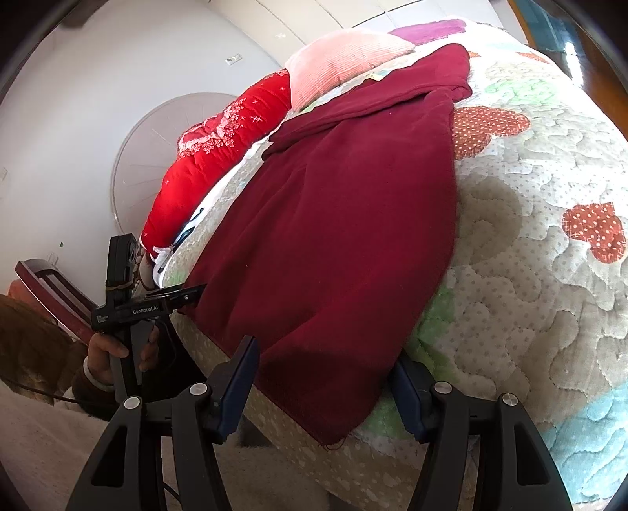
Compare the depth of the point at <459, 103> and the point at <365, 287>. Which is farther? point at <459, 103>
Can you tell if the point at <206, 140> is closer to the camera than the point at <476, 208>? No.
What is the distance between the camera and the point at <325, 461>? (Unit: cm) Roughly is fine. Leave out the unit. 10
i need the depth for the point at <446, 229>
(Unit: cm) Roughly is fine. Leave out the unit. 11
